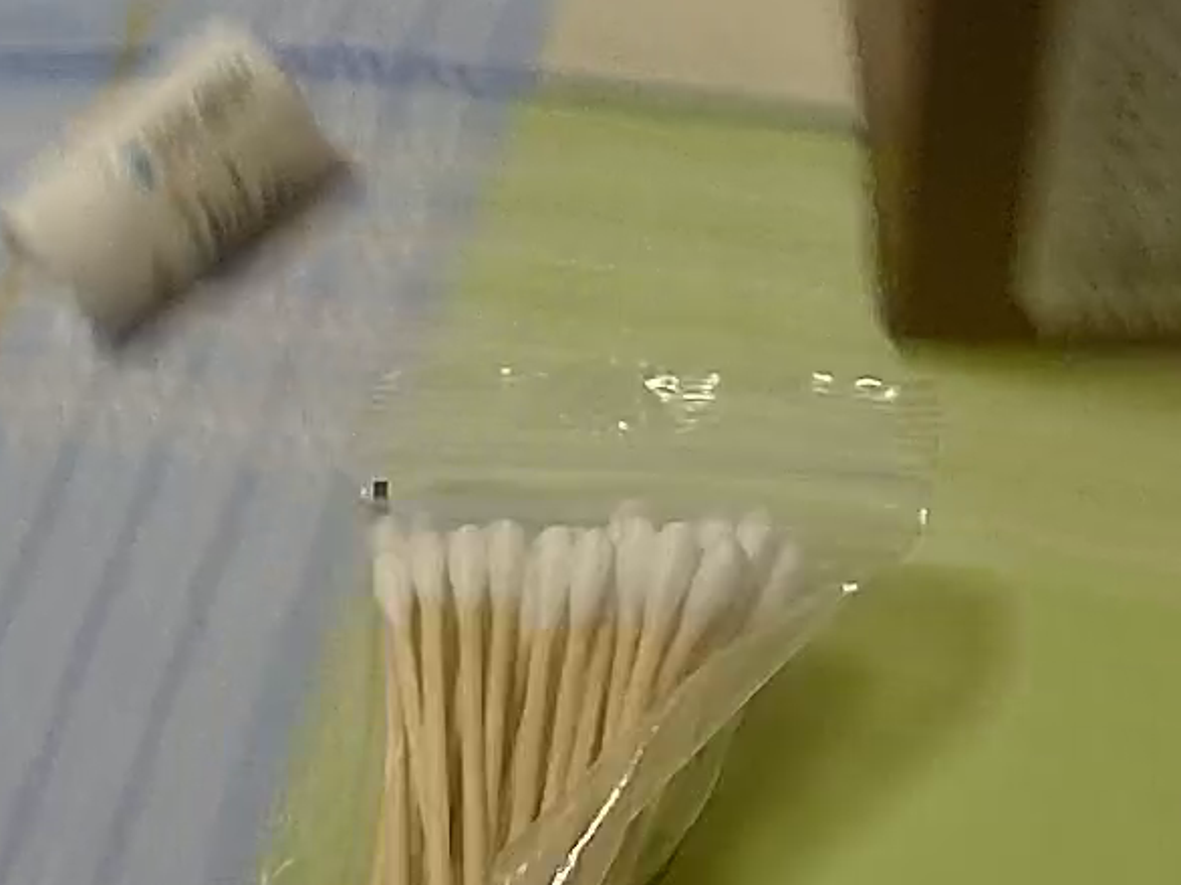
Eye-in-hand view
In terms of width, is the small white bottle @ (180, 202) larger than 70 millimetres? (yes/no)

no

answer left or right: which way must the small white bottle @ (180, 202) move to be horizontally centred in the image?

right

